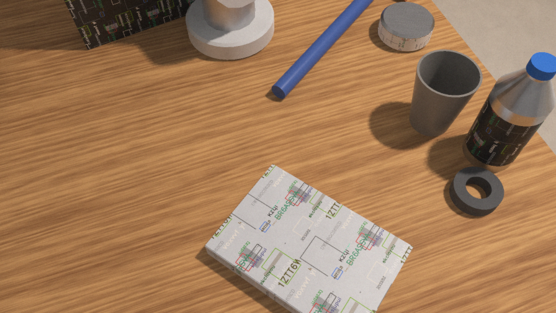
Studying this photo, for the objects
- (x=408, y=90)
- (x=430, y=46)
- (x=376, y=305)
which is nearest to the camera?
(x=376, y=305)

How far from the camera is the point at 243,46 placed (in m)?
0.73

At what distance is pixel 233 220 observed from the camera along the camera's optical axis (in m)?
0.57

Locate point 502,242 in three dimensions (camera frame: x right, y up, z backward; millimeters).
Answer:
(274, -105, -576)

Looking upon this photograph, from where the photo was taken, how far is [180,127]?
677 millimetres

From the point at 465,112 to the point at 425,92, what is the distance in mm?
130

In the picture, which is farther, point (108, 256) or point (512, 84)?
point (108, 256)

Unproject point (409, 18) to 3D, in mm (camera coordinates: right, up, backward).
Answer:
(208, 218, -744)

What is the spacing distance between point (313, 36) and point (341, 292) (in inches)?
16.96

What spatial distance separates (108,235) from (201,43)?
32.2 cm

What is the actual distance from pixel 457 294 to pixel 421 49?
1.289 ft

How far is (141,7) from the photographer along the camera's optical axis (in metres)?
0.75

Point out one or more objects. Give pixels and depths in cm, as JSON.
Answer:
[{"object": "book", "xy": [308, 248], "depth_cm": 54.8}, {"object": "can", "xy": [406, 26], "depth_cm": 73.4}, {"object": "bottle", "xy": [512, 114], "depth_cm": 53.7}]

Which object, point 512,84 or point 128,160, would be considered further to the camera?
point 128,160

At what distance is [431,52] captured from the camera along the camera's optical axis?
24.19 inches

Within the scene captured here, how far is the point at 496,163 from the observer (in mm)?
613

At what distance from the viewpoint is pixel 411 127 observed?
2.206 ft

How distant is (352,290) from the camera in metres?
0.52
